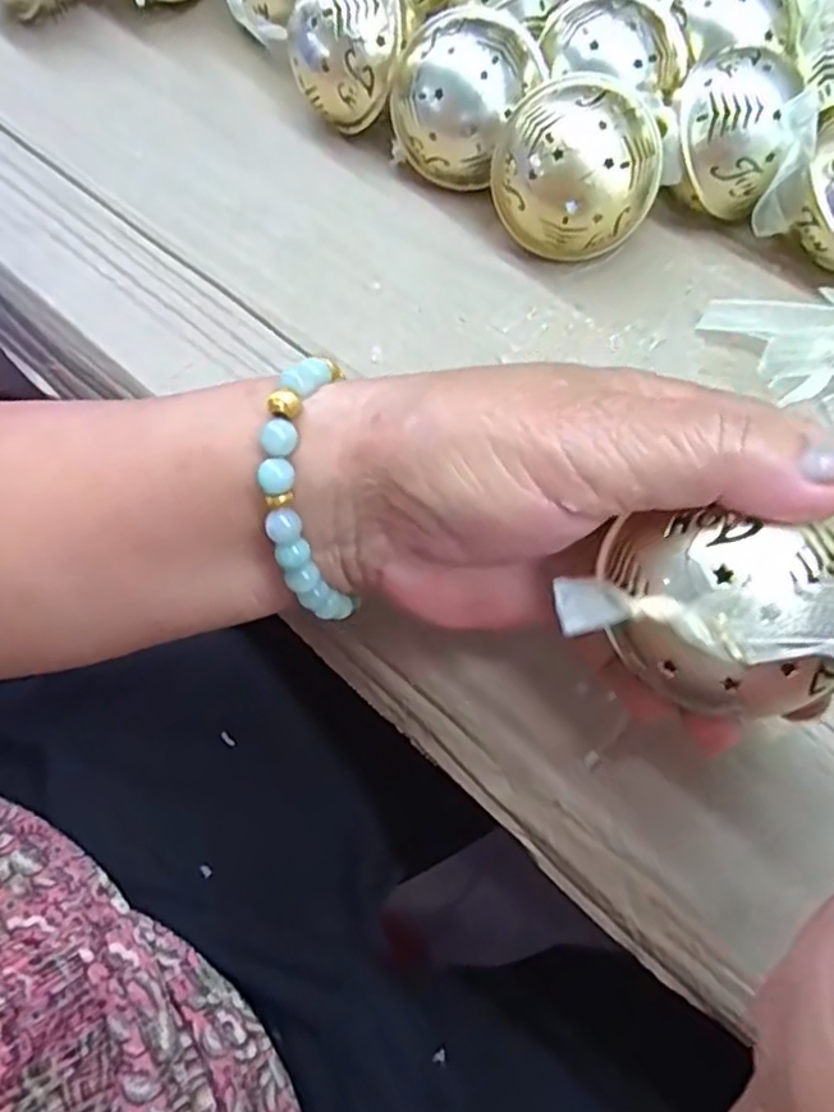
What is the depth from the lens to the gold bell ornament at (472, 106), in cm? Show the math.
Opposite edges: (503, 12), (417, 173)
Actual span parallel to the image plane ≈ 7.4 cm
Span in pixels = √((503 − 417)² + (173 − 12)²) = 183 px
Focal length ≈ 770 px
Depth = focal length × actual span ÷ span in pixels = 770 × 7.4 ÷ 183 = 31.1 cm
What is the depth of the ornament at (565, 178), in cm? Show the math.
Opposite edges: (576, 72), (576, 262)
Actual span parallel to the image plane ≈ 7.2 cm
Span in pixels = 262 − 72 = 190 px
Depth = focal length × actual span ÷ span in pixels = 770 × 7.2 ÷ 190 = 29.2 cm
